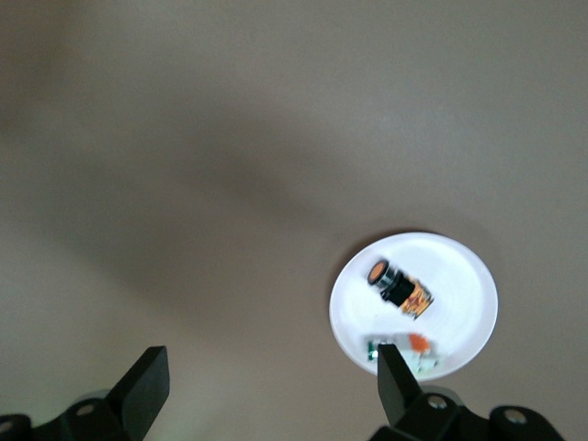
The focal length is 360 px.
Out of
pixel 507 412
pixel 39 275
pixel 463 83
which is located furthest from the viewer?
pixel 39 275

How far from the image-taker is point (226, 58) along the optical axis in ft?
1.21

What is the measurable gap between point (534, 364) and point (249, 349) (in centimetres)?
34.3

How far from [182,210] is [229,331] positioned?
0.16 metres

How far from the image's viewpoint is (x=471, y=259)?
15.10 inches

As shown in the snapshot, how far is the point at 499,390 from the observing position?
16.90 inches

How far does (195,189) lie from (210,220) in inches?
1.54

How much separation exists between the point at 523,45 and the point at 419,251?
222 millimetres

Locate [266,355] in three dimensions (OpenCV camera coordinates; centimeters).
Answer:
(-3.8, 17.1, 45.6)

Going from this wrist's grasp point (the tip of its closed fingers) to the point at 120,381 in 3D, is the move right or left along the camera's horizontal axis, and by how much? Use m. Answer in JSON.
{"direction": "left", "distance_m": 0.048}

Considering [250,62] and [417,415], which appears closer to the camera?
[417,415]

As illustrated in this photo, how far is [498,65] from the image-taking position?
1.113 feet

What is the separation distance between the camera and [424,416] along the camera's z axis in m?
0.10

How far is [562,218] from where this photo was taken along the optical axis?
0.37 m

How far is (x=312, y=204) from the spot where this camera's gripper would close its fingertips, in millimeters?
249

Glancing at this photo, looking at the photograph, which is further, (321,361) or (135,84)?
(321,361)

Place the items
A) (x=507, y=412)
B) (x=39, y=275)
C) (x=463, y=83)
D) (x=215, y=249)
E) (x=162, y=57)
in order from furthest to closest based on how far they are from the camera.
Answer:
(x=39, y=275) > (x=215, y=249) > (x=162, y=57) > (x=463, y=83) > (x=507, y=412)

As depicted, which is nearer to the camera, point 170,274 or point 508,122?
point 508,122

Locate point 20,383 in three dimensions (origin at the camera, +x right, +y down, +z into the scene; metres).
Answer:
(-0.407, 0.239, 0.521)

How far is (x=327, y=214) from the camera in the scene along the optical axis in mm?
399

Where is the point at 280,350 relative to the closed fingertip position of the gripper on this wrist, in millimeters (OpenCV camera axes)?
(-9, 104, 288)

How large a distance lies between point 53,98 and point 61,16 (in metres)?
0.09

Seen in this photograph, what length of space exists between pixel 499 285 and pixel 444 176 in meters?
0.14

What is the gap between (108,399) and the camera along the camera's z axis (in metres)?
0.11

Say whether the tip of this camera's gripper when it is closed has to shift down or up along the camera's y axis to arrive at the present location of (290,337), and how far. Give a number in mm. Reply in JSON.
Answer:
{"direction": "down", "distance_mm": 85}

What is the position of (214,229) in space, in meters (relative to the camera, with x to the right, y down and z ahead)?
(-0.096, 0.009, 0.419)

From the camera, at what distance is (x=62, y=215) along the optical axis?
43.9 centimetres
